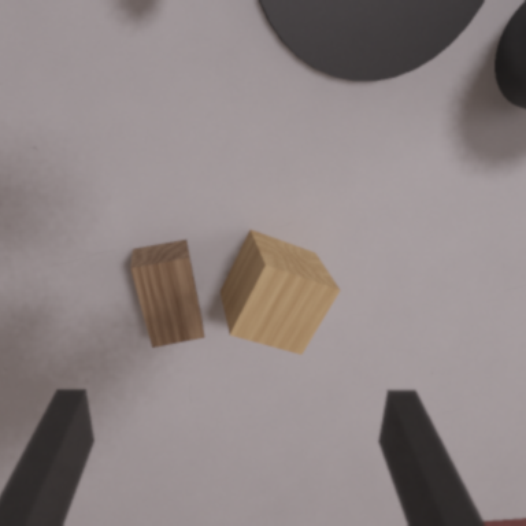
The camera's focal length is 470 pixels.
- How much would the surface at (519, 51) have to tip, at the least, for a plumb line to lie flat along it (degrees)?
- 2°.
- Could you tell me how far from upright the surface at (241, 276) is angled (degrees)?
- 0°.
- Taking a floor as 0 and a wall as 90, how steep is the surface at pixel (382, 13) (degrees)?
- 0°.
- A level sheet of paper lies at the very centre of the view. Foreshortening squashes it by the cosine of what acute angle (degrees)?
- 30°.
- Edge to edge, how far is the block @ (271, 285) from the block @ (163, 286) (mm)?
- 11 millimetres.
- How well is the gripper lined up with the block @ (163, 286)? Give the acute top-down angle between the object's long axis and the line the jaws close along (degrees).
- 83°.
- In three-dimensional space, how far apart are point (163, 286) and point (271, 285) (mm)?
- 49 millimetres.
